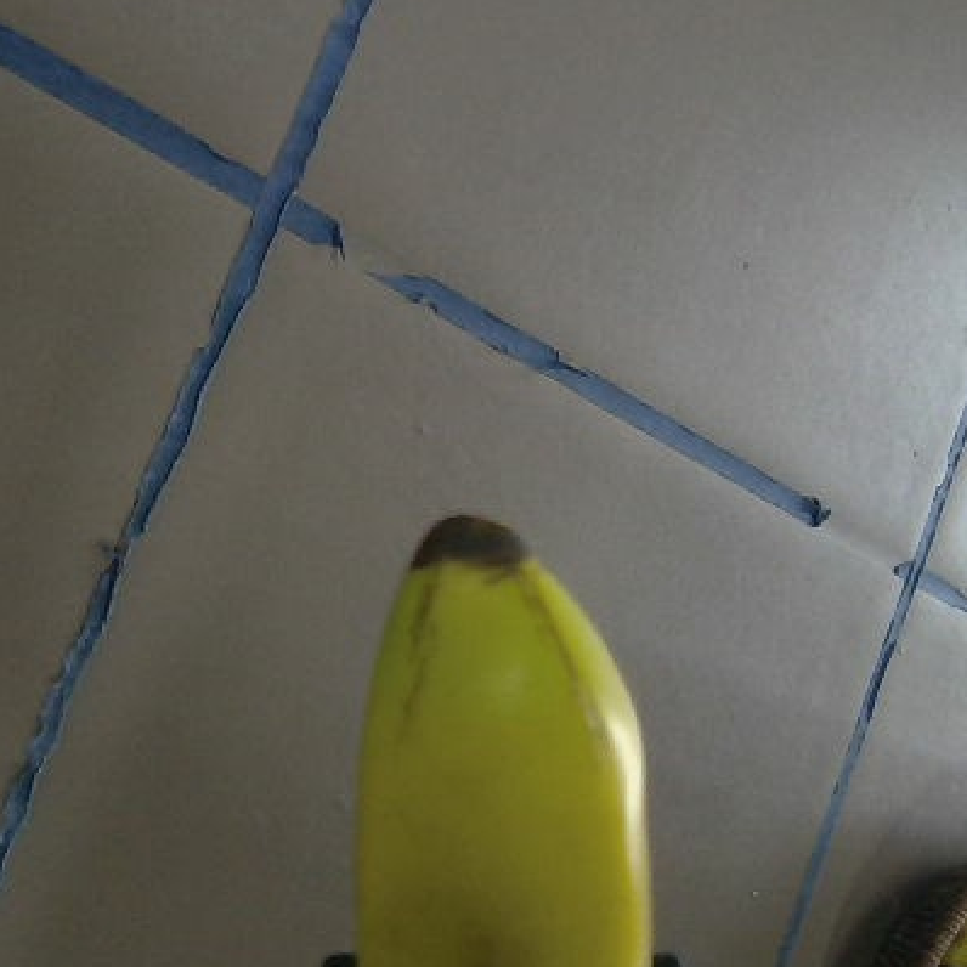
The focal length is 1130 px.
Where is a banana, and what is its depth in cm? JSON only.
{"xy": [501, 768], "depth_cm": 14.8}
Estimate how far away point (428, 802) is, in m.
0.151
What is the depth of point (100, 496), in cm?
31.2
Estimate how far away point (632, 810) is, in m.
0.152
